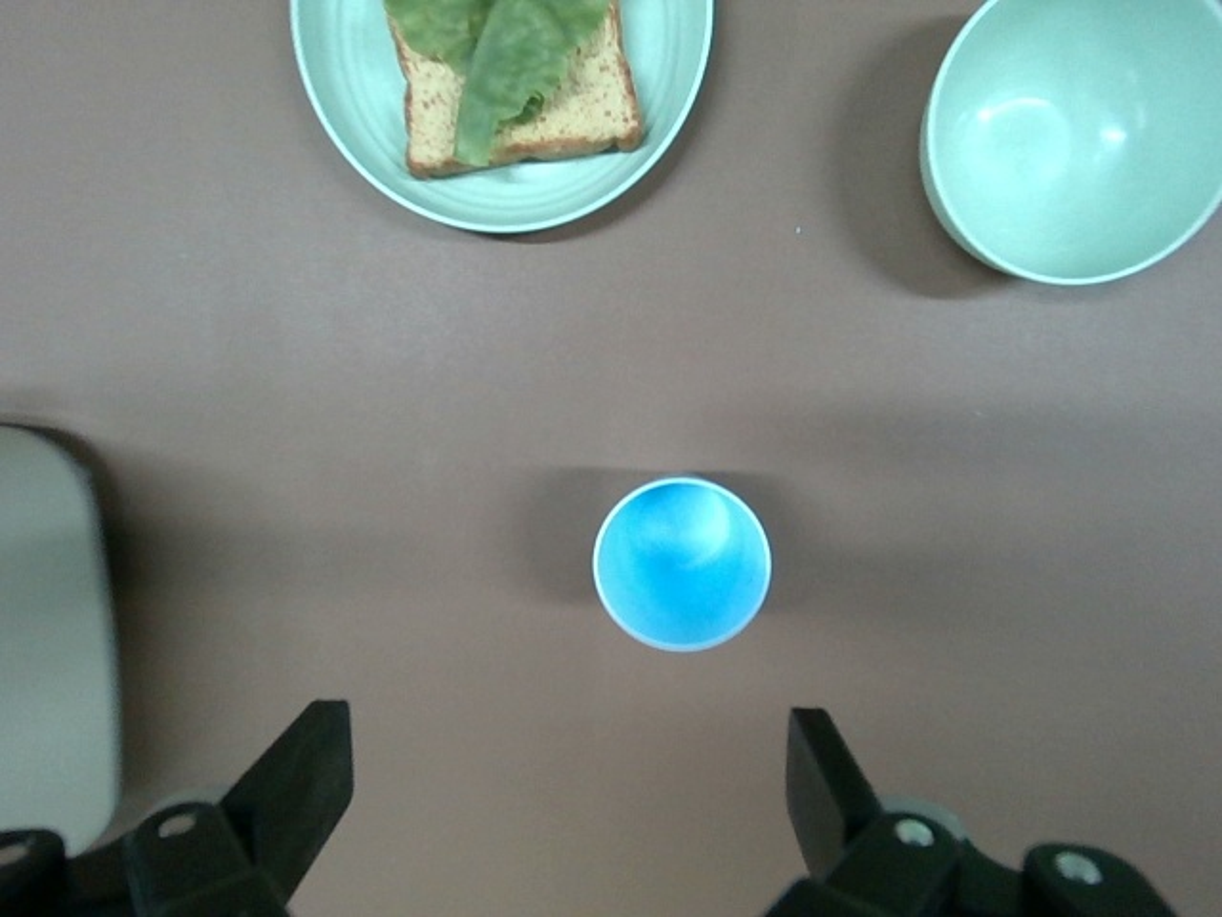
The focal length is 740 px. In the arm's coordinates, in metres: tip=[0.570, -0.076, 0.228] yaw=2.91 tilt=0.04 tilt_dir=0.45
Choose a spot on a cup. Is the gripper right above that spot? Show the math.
Cup: at (680, 545)
Where the gripper would land: (607, 553)
Gap right in the picture ≈ 0.037 m
Gap up in the picture ≈ -0.009 m
Picture right, in the arm's axes = (cos(yaw), sin(yaw)) = (cos(2.91), sin(2.91)) = (-0.973, 0.230)
Picture up, in the arm's axes = (-sin(yaw), cos(yaw)) = (-0.230, -0.973)
Move = gap right * picture right + gap up * picture up = 0.037 * (-0.973, 0.230) + (-0.009) * (-0.230, -0.973) = (-0.034, 0.017) m
Goal = tip + move = (0.570, -0.076) + (-0.034, 0.017) = (0.536, -0.059) m
Distance to move = sqrt((-0.034)^2 + 0.017^2) = 0.038 m
Lined up (within 0.02 m)? 0.038 >= 0.02, so no
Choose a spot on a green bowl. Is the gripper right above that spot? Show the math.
Green bowl: at (1072, 132)
Where the gripper would land: (607, 553)
Gap right in the picture ≈ 0.229 m
Gap up in the picture ≈ 0.198 m
Picture right, in the arm's axes = (cos(yaw), sin(yaw)) = (cos(2.91), sin(2.91)) = (-0.973, 0.230)
Picture up, in the arm's axes = (-sin(yaw), cos(yaw)) = (-0.230, -0.973)
Move = gap right * picture right + gap up * picture up = 0.229 * (-0.973, 0.230) + 0.198 * (-0.230, -0.973) = (-0.268, -0.140) m
Goal = tip + move = (0.570, -0.076) + (-0.268, -0.140) = (0.302, -0.216) m
Distance to move = sqrt((-0.268)^2 + (-0.140)^2) = 0.302 m
Lined up (within 0.02 m)? 0.302 >= 0.02, so no
